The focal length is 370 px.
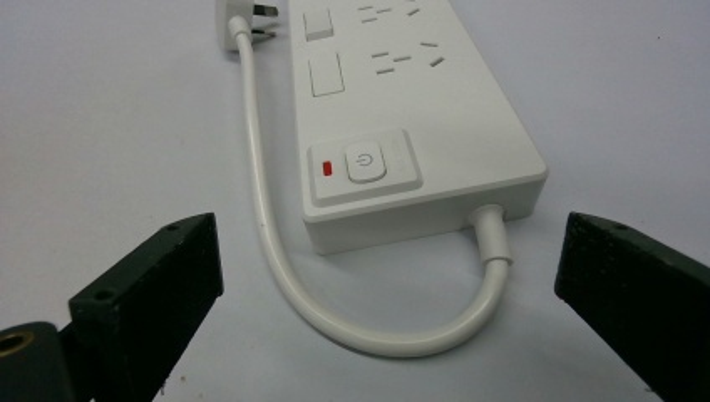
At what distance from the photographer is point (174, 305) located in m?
0.072

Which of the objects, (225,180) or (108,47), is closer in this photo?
(225,180)

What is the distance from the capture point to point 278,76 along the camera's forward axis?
0.210 meters

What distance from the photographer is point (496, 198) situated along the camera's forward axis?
12.7cm

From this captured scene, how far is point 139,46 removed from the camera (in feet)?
0.823

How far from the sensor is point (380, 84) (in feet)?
0.514

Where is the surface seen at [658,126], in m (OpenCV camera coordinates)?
(0.133, -0.032, 0.158)

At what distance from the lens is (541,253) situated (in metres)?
0.132

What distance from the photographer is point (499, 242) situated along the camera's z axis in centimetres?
12.3

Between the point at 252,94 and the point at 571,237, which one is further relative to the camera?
the point at 252,94

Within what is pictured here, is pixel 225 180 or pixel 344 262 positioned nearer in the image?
pixel 344 262

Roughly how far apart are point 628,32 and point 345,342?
21.7 centimetres

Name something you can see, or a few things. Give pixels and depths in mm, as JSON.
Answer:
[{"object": "power strip", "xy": [402, 118], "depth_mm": 143}]

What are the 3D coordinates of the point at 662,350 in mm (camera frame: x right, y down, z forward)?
(57, 28, 67)

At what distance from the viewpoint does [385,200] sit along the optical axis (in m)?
0.124

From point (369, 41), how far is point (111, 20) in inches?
9.00

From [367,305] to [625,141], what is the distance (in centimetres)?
13.1

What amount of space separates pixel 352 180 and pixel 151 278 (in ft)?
0.240
